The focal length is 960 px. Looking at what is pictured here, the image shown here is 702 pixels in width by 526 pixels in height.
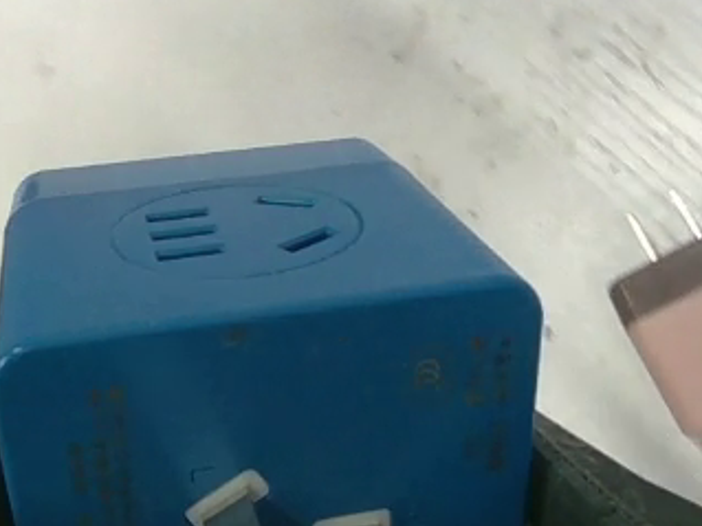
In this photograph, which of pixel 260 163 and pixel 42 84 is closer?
pixel 260 163

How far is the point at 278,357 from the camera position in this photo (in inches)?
3.94

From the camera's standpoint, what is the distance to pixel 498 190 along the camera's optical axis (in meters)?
0.307

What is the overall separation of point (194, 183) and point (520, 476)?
61mm

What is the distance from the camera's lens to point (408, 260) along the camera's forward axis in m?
0.109

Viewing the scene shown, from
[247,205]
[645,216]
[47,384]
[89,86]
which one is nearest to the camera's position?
[47,384]

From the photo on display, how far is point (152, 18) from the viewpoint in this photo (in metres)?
0.396

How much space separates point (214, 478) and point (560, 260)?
20.7 cm

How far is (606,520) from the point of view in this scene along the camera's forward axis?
96 mm

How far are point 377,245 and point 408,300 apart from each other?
0.044 ft

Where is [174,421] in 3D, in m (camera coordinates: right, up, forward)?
(-0.019, -0.017, 0.099)

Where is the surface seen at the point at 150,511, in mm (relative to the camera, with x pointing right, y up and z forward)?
(-22, -27, 102)

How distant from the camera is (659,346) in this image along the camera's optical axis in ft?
0.814

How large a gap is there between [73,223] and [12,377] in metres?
0.035

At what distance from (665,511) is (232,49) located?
30.5cm

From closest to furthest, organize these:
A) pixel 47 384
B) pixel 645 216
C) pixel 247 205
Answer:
pixel 47 384 → pixel 247 205 → pixel 645 216

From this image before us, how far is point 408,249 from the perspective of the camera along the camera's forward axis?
0.366ft

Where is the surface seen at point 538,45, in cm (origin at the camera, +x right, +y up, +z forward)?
(5.8, 6.9, 31.0)

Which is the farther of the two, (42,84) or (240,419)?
(42,84)

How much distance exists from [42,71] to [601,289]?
10.64 inches

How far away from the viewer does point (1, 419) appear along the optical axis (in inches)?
3.73

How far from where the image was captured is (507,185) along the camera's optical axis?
12.02 inches
